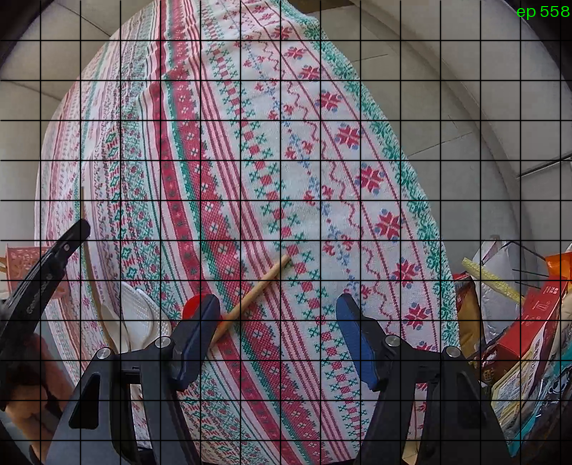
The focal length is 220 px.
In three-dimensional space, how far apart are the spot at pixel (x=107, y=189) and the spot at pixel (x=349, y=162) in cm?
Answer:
21.6 centimetres
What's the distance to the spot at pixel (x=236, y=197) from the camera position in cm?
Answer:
13.2 centimetres
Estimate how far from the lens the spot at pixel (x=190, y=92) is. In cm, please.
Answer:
14.0 centimetres
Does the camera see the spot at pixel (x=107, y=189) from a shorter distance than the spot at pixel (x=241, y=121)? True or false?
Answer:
false
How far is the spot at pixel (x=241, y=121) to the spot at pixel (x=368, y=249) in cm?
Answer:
11.5 centimetres
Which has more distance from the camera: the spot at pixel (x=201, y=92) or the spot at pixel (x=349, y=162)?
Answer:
the spot at pixel (x=201, y=92)
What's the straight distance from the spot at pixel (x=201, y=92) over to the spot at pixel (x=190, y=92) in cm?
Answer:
1.2 centimetres
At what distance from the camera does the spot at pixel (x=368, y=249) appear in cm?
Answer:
11.6 centimetres
